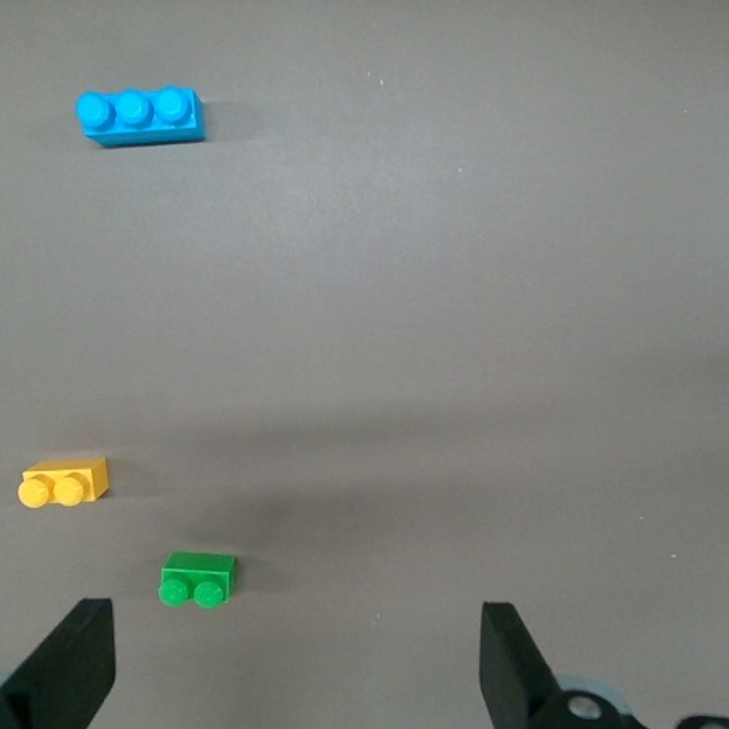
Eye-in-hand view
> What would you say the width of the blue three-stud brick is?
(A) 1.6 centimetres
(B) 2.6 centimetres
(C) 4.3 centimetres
C
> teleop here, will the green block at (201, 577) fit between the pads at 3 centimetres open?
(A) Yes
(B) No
B
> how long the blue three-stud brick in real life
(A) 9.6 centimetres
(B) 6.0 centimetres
A
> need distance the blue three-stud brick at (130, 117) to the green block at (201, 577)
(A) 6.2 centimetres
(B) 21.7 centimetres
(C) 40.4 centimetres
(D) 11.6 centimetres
C
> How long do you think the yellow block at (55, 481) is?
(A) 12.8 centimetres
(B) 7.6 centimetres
B
